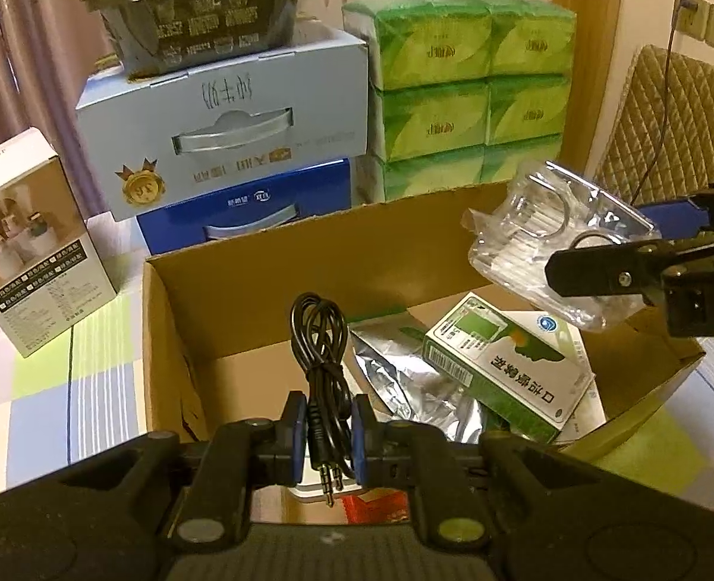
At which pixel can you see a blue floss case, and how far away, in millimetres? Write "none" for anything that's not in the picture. none
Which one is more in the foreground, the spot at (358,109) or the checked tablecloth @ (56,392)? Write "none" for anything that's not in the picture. checked tablecloth @ (56,392)
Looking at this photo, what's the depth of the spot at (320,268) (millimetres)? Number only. 364
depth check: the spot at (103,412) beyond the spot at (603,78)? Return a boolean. False
